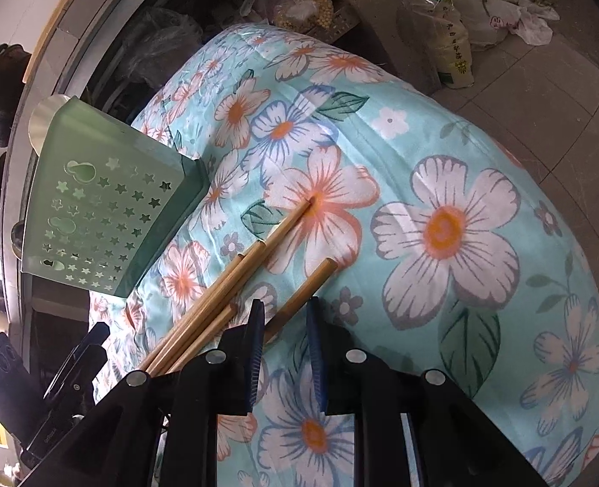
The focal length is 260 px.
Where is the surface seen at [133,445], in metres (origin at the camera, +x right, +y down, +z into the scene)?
(-0.040, 0.051, 0.041)

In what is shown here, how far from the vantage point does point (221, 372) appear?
0.07m

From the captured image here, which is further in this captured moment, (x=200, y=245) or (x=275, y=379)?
(x=200, y=245)

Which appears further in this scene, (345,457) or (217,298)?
(217,298)

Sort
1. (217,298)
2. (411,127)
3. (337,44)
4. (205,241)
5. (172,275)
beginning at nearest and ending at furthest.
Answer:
1. (411,127)
2. (217,298)
3. (205,241)
4. (172,275)
5. (337,44)

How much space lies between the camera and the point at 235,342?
9.1cm

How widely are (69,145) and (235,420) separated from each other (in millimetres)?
211

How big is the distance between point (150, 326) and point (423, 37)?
798mm

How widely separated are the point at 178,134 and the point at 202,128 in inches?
2.21

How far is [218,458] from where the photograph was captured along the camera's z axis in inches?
4.65

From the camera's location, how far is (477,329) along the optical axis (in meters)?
0.07

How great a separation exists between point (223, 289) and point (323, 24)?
539 mm

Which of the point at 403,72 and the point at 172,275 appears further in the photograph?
the point at 403,72

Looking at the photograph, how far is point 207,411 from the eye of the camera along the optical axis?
5.4 centimetres

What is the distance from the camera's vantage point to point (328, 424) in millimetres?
94

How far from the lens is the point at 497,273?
75mm

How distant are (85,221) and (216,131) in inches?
5.54

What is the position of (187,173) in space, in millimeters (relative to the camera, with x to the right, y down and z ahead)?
(-92, -58, 197)

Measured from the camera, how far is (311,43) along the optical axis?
18.2 centimetres

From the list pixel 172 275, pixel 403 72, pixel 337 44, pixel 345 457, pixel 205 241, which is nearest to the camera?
pixel 345 457

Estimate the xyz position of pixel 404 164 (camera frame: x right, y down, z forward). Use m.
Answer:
(0.048, -0.036, 0.109)

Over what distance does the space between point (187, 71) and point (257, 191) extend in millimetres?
300

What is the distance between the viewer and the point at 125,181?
0.546 ft
